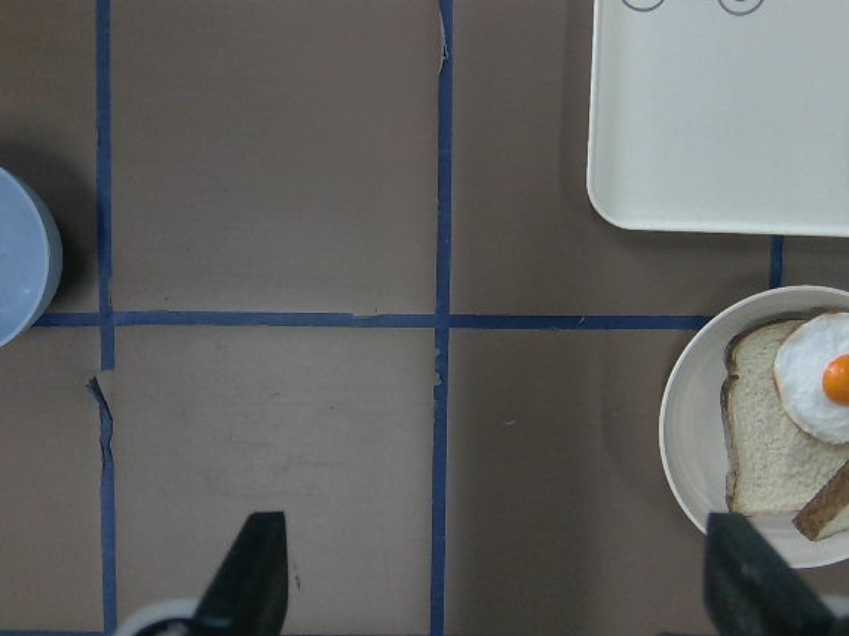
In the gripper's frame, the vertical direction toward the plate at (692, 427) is down.
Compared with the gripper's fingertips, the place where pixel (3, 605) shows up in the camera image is lower.
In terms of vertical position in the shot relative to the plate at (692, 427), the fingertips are further down.
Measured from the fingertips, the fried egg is 40.6cm away.
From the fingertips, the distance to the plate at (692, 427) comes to 37.7cm.
